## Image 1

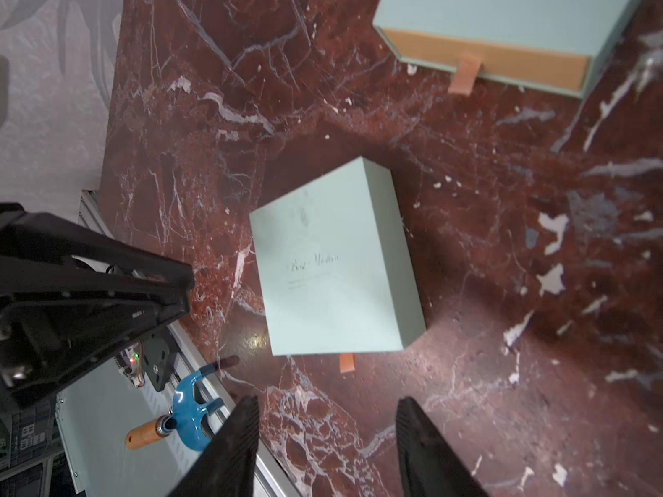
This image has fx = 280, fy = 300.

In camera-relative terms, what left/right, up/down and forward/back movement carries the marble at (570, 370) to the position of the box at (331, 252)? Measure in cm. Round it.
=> 10 left, 5 up and 3 forward
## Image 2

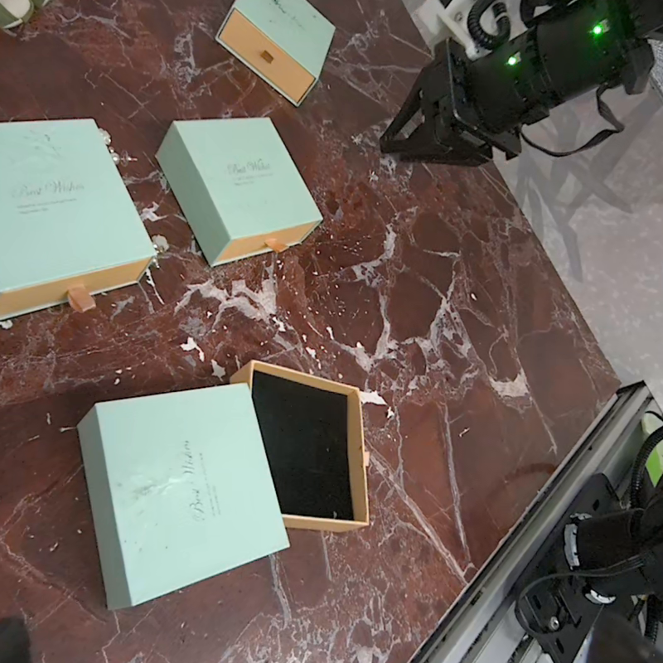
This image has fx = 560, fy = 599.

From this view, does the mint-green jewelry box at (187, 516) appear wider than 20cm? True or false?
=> False.
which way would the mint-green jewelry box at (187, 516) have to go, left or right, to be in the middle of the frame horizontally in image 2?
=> right
